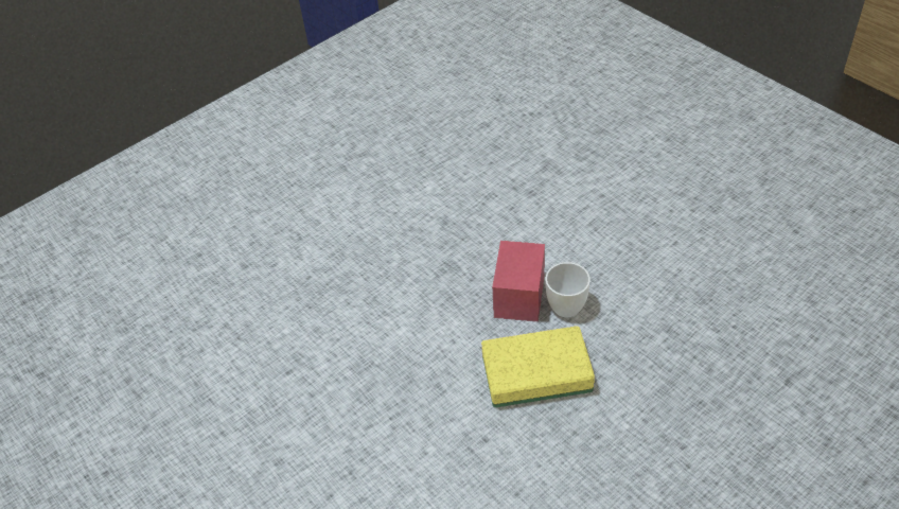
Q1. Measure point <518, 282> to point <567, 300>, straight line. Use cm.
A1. about 5.3 cm

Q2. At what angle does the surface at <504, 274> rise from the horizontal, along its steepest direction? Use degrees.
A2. about 0 deg

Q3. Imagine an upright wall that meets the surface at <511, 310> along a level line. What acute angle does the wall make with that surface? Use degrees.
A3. about 0 deg

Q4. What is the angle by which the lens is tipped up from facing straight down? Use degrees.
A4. about 42 deg

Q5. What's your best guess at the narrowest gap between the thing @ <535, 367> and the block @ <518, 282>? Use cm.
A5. about 3.1 cm

